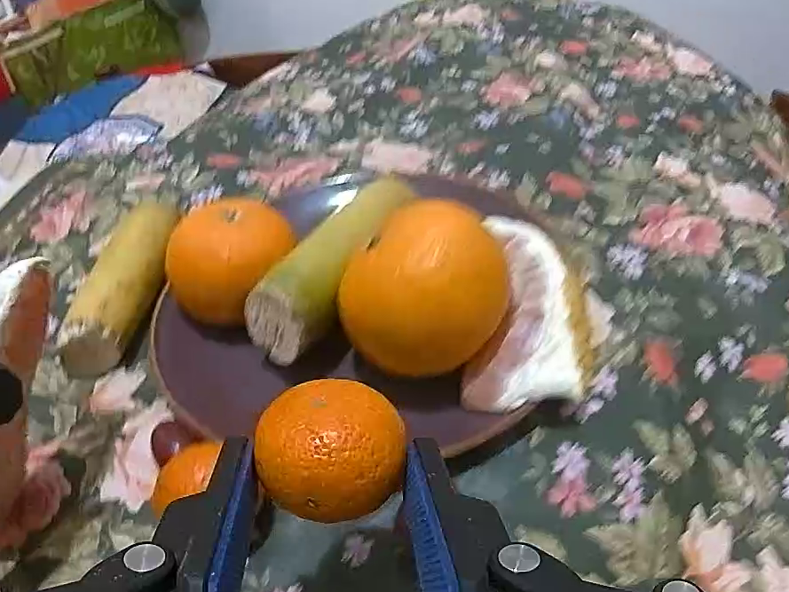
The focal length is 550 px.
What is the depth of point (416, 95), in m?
0.46
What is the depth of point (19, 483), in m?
0.17
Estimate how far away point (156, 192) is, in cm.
36.1
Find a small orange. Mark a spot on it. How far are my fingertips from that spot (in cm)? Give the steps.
Where the fingertips would meet: at (328, 474), depth ≈ 12.9 cm
Small orange: at (330, 449), depth ≈ 10.6 cm
Forward = object depth - fingertip depth = 10.6 - 12.9 = -2.3 cm
Right of the fingertips ≈ 0.0 cm
Down from the fingertips ≈ -1.2 cm
Straight-line distance = √(forward² + right² + down²) = √((-2.3)² + 0.0² + (-1.2)²) = 2.6 cm
